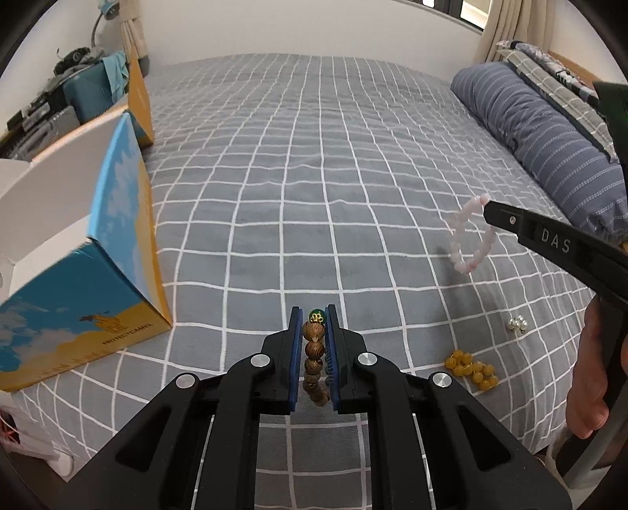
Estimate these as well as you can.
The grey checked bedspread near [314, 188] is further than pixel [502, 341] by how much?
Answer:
0.104m
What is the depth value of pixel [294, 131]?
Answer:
0.388m
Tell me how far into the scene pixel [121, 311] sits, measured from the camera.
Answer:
0.120m
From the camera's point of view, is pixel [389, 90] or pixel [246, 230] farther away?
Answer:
pixel [389, 90]
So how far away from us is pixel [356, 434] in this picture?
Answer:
0.130m
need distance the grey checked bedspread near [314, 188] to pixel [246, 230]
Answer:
0.098m
